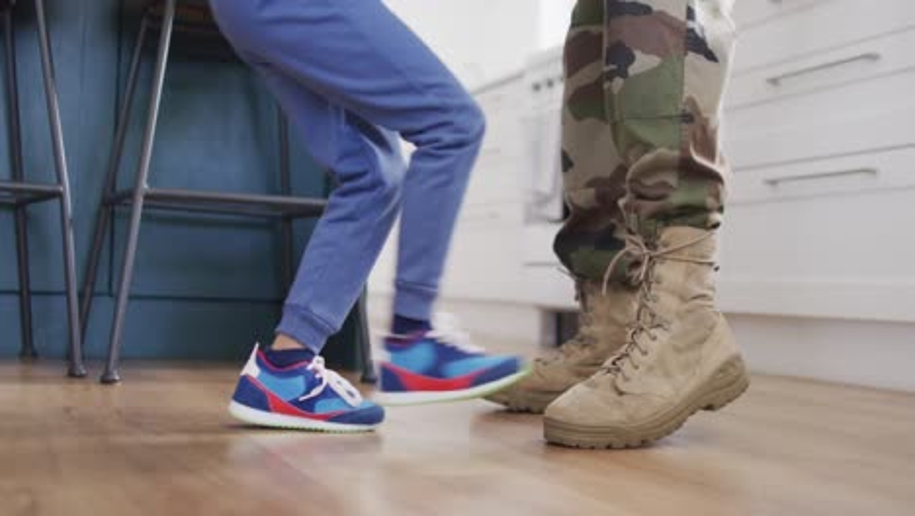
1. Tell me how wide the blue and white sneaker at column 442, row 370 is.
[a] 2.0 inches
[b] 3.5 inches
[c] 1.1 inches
[b]
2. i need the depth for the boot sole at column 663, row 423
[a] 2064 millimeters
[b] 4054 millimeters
[a]
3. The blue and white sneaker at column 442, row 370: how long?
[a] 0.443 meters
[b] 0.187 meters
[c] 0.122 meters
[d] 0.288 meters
[b]
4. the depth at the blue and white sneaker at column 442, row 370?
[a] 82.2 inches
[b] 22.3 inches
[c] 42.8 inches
[a]
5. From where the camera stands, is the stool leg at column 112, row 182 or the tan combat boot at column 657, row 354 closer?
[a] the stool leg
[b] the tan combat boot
[b]
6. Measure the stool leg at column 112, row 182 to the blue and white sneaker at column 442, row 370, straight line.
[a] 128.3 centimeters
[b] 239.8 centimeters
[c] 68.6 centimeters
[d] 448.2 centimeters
[a]
